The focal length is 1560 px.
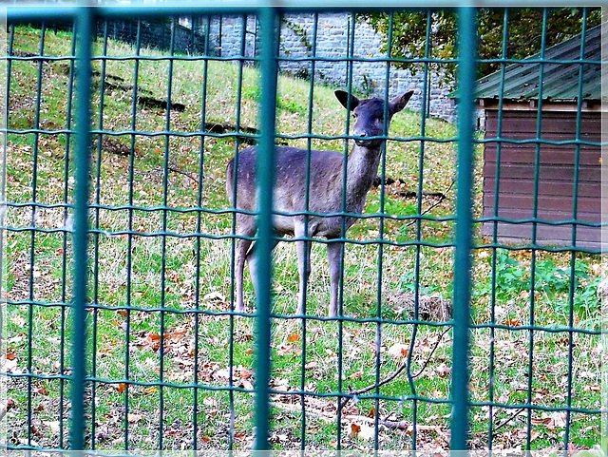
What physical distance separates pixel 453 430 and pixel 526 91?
17723 mm

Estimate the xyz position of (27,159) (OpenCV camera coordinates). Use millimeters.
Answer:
(-4007, -1003, 22547)

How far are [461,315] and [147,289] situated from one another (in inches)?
464

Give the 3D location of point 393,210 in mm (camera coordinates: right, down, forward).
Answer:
(1404, -282, 24375)

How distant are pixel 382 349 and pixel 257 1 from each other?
9054mm

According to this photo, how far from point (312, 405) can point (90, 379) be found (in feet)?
13.1

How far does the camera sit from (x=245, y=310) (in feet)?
48.1

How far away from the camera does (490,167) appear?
23.0 m

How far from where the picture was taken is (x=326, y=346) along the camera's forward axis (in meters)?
11.8

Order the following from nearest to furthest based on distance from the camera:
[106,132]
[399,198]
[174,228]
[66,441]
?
[106,132] → [66,441] → [174,228] → [399,198]

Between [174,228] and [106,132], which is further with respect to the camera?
[174,228]

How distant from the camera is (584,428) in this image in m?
9.23

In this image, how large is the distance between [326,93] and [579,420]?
34005 millimetres

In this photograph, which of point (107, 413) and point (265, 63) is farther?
point (107, 413)

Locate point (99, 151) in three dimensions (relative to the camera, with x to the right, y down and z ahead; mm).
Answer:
(-902, -339, 6867)

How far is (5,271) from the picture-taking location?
14.1 m

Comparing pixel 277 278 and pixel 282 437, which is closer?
pixel 282 437

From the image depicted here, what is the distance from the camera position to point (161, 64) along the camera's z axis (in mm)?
36781

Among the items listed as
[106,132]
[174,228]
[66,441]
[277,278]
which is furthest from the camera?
[174,228]

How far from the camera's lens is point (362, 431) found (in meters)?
8.98

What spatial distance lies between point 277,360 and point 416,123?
29.5 m

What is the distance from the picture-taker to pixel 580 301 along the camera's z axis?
46.9 ft

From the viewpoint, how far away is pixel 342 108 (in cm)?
3959
